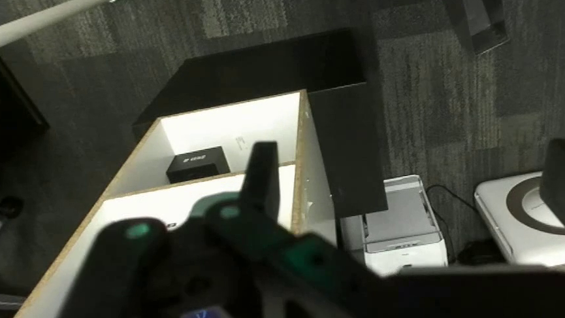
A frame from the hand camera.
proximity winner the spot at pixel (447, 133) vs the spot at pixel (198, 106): the spot at pixel (198, 106)
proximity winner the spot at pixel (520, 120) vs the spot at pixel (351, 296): the spot at pixel (351, 296)
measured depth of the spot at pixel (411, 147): 1.5 metres
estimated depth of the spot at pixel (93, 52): 1.5 metres
